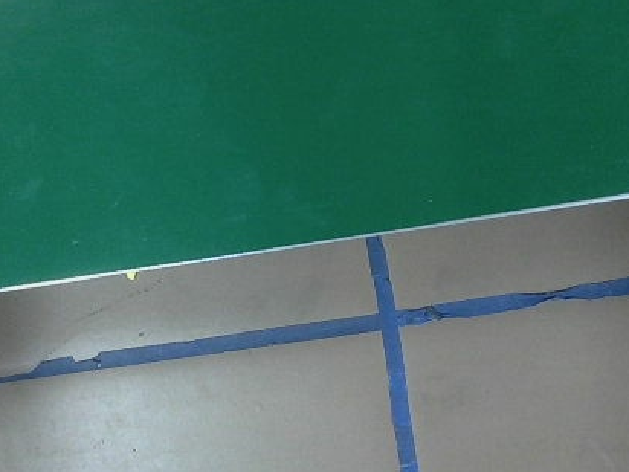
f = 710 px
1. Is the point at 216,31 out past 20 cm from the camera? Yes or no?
yes
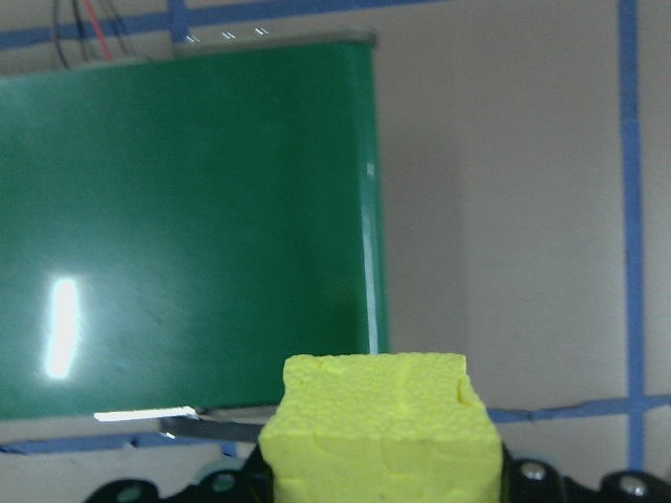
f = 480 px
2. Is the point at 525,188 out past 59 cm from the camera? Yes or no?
no
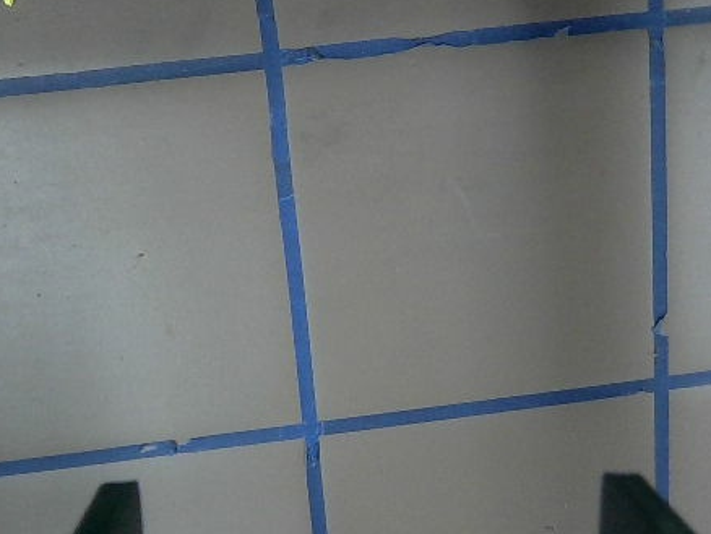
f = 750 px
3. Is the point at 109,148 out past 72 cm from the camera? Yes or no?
no
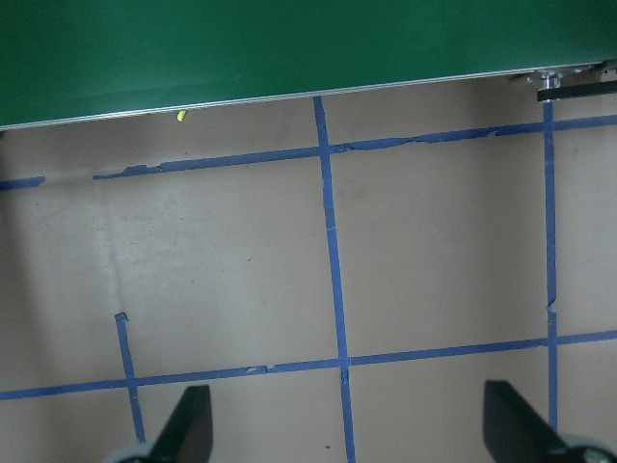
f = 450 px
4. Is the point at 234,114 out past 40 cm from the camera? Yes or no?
yes
